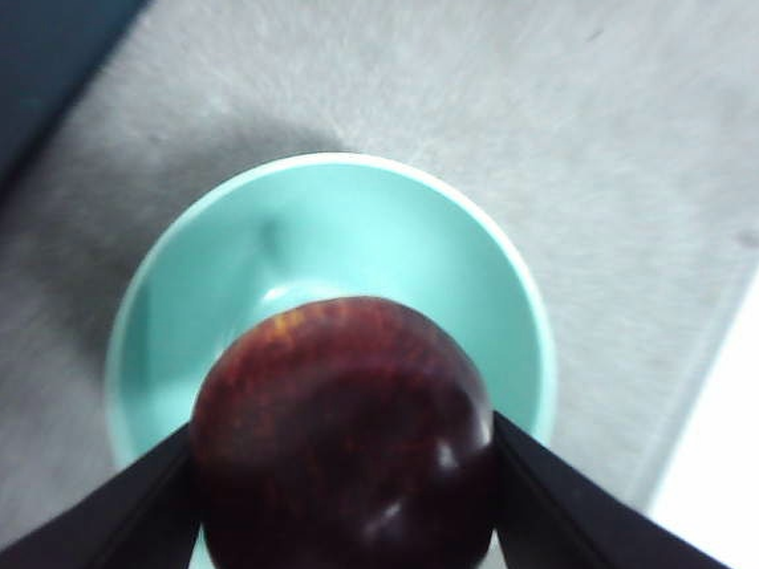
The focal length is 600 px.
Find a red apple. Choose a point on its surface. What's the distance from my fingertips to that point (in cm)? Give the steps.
Where the fingertips would meet: pixel (353, 431), depth ≈ 12.3 cm
Red apple: pixel (343, 418), depth ≈ 9.5 cm
Ahead = object depth − fingertip depth = 9.5 − 12.3 = -2.8 cm
Right of the fingertips ≈ -0.2 cm
Down from the fingertips ≈ -0.9 cm
Total distance = √(ahead² + right² + down²) = √((-2.8)² + (-0.2)² + (-0.9)²) = 2.9 cm
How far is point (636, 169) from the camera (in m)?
0.249
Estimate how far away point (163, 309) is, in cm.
17.1
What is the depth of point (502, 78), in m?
0.240
